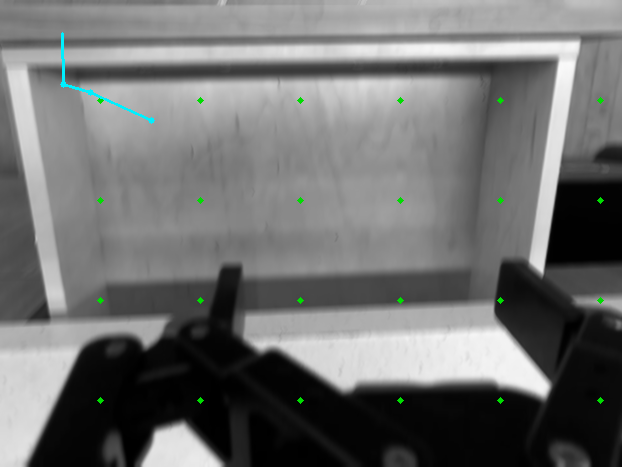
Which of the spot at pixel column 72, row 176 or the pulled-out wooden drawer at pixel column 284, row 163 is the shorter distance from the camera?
the spot at pixel column 72, row 176
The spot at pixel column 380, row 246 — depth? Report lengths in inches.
17.6in
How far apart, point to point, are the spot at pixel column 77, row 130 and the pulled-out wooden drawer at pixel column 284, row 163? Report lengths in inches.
6.7in
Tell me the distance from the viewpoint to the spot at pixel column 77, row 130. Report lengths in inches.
14.6in
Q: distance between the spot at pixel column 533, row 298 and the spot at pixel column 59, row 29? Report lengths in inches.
11.0in
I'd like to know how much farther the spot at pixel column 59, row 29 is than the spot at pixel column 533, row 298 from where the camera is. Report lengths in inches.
4.9in
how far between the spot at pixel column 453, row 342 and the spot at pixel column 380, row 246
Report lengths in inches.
6.1in
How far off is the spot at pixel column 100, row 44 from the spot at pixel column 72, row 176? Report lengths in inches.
4.7in
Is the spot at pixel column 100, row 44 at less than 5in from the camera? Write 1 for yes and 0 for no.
0
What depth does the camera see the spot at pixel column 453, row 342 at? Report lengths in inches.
11.9in
